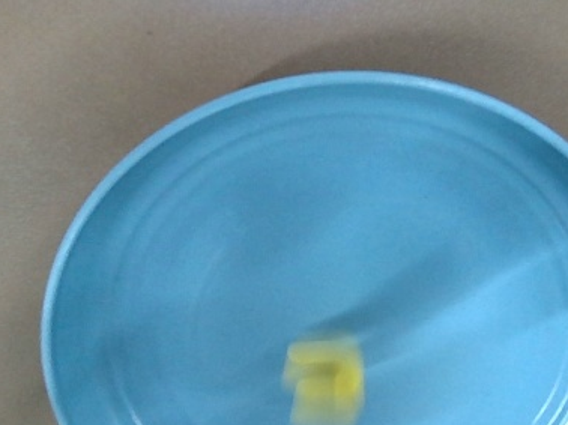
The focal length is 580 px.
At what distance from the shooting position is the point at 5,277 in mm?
209

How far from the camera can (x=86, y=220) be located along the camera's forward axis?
172 millimetres

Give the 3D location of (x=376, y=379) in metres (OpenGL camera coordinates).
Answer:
(0.034, -0.061, -0.206)

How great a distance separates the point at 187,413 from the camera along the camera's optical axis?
8.45 inches

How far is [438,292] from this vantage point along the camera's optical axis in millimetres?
193

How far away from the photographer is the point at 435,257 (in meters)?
0.189

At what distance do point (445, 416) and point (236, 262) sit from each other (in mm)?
97

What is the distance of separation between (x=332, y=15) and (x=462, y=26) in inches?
1.48

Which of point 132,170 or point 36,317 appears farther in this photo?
point 36,317

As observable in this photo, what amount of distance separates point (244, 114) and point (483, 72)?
7.2cm

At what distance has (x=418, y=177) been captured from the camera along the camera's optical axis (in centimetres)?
18.1

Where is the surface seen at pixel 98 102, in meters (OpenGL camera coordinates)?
(-0.056, 0.033, -0.187)

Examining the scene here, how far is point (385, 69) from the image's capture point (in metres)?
0.175

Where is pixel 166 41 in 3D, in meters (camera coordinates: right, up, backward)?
(-0.034, 0.049, -0.179)

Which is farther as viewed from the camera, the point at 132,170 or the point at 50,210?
the point at 50,210

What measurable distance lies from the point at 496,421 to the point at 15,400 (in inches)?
7.17

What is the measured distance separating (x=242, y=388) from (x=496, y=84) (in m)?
0.135

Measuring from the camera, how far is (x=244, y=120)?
0.559 feet

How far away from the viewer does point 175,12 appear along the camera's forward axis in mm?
176

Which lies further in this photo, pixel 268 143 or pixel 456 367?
pixel 456 367

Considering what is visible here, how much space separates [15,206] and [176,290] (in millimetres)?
58
